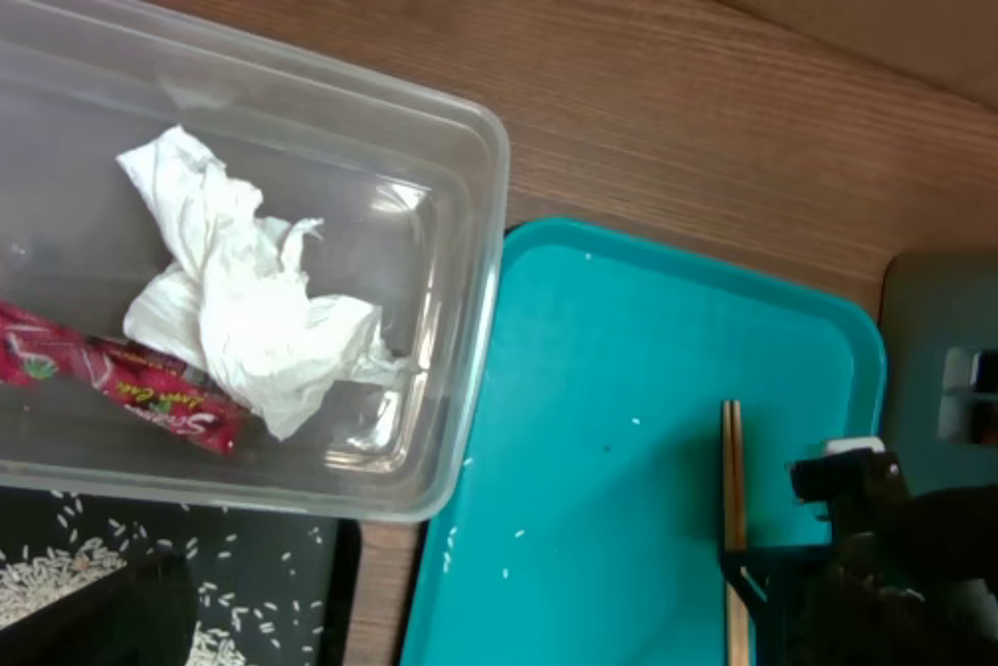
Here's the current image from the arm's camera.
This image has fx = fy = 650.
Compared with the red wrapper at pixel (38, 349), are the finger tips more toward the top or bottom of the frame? bottom
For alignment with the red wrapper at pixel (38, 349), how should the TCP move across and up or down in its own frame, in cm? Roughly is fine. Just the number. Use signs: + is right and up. -22, -6
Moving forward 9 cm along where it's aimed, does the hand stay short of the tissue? yes
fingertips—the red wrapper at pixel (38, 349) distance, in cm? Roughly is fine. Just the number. 30
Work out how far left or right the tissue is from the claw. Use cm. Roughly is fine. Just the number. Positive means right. -13
